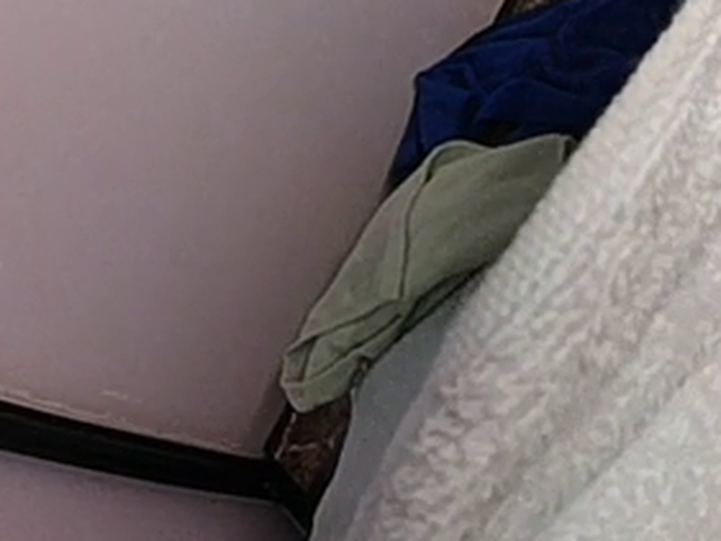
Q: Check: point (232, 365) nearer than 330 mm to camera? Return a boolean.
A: false
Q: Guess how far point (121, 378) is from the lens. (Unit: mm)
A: roughly 716 mm
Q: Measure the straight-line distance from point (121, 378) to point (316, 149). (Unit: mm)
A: roughly 251 mm
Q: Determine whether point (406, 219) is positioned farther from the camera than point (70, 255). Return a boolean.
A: false
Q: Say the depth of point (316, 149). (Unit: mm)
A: roughly 723 mm
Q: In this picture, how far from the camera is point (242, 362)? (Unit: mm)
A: roughly 775 mm
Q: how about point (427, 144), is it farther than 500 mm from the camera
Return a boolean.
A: true
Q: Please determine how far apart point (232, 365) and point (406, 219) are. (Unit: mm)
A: roughly 277 mm
